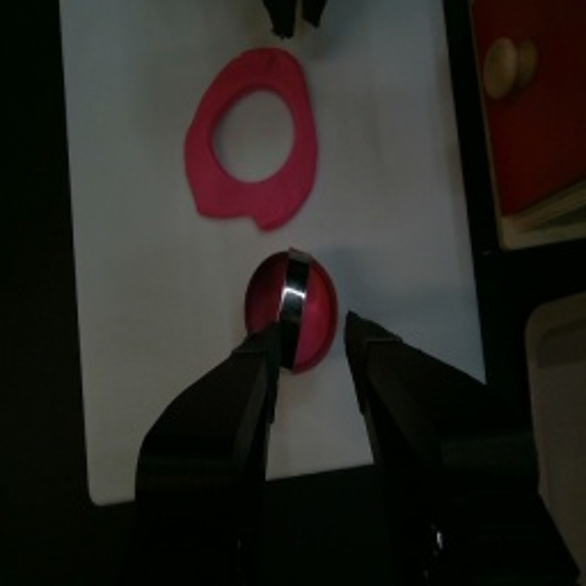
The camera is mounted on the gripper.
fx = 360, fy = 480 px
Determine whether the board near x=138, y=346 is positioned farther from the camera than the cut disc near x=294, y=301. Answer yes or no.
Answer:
Yes
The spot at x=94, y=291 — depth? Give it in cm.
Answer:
Around 24.7 cm
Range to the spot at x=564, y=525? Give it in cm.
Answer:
Around 23.7 cm
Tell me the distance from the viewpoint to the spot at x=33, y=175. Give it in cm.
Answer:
Around 25.4 cm
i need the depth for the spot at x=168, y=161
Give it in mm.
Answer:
Around 253 mm
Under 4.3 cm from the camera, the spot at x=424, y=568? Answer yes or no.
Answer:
No
